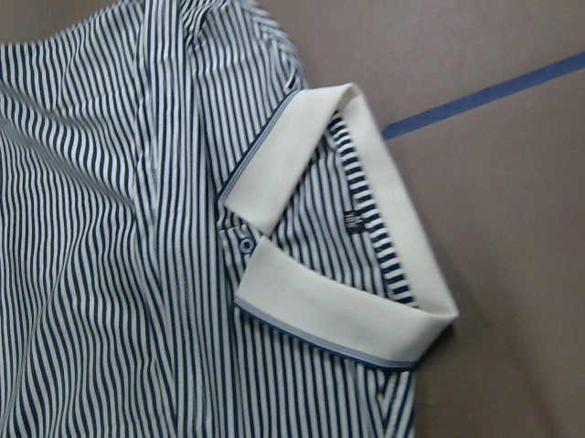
Tell which is farther away: the spot at pixel x=6, y=285 or the spot at pixel x=383, y=205.
Options: the spot at pixel x=383, y=205 | the spot at pixel x=6, y=285

the spot at pixel x=6, y=285

How far would I have to move to get from the spot at pixel x=383, y=205 to the spot at pixel x=341, y=88 in a straight line?
Options: 88 mm | 50 mm | 29 mm | 17 mm

88 mm

I'd like to know the distance between the spot at pixel x=295, y=216 and the spot at pixel x=48, y=189.
Options: 318 mm | 216 mm | 688 mm | 468 mm

216 mm

Estimate how far from the lens the spot at pixel x=341, y=88 is.
Options: 780 mm | 287 mm | 1285 mm | 473 mm

287 mm

Give the depth of the spot at pixel x=48, y=189 relative to the camera.
Options: 244 mm | 171 mm | 348 mm

348 mm

What's the distance from my viewpoint to the spot at pixel x=195, y=127?
Options: 315 mm | 603 mm

315 mm

distance camera the spot at pixel x=183, y=107
Options: 324 mm | 672 mm | 1395 mm

324 mm

